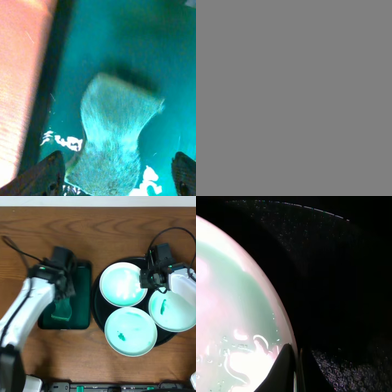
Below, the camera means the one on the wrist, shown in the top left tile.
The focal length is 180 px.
What planar nudge makes the fingers point straight at the green tray near x=188, y=65?
0.073 metres right and 0.023 metres up.
How far do I shift left or right to line up with the sponge near x=114, y=117?
0.003 metres left.
Is the gripper going to be short of the green tray near x=188, y=65 even after moving 0.05 metres in the direction it points? Return a boolean.
True
In gripper-forward terms, how far away is the sponge near x=114, y=117 from the tips?
0.070 metres.
